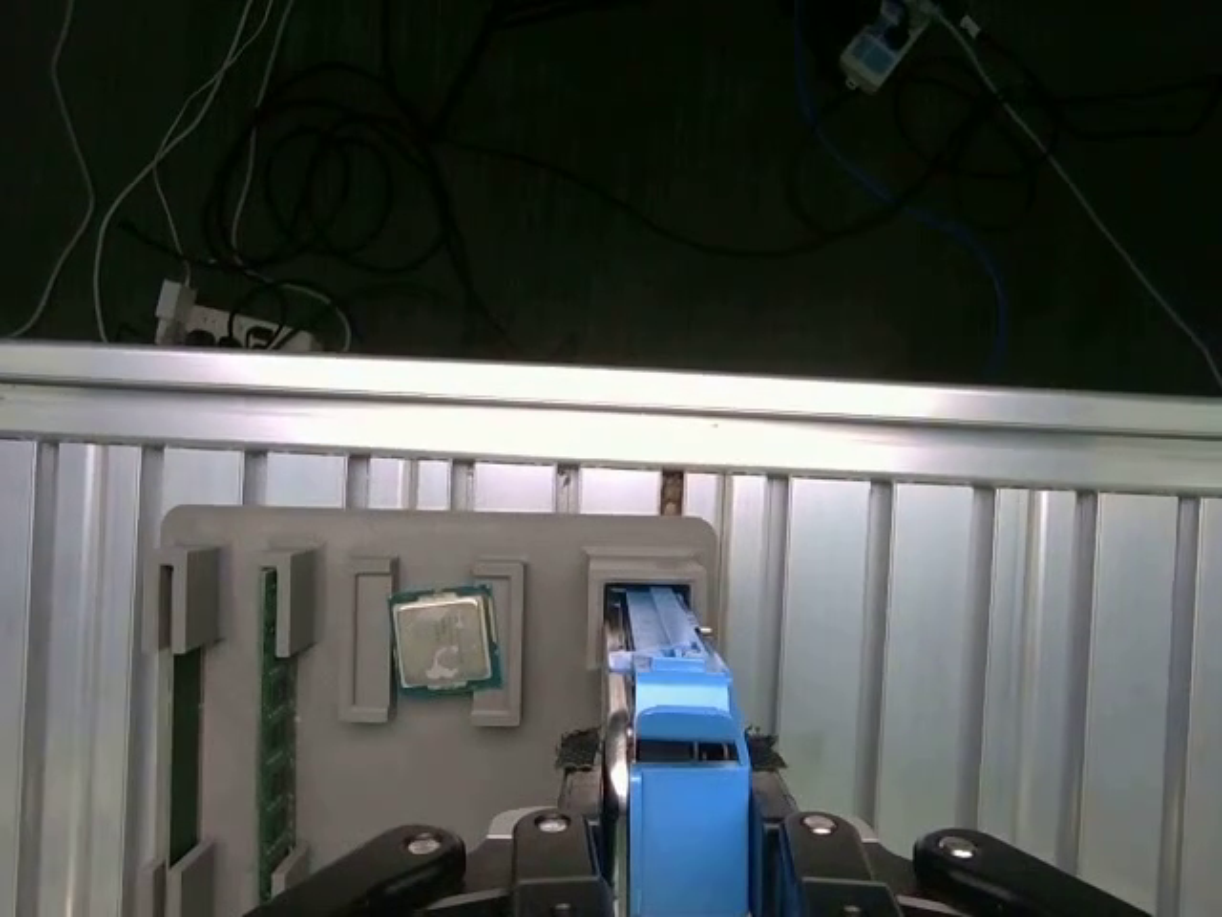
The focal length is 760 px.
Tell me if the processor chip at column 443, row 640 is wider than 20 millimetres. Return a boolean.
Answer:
true
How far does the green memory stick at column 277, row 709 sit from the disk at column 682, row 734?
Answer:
It comes to 192 millimetres.
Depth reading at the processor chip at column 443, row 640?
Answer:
It's roughly 265 millimetres from the lens.
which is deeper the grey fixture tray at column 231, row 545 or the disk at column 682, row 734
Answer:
The farther one is the grey fixture tray.
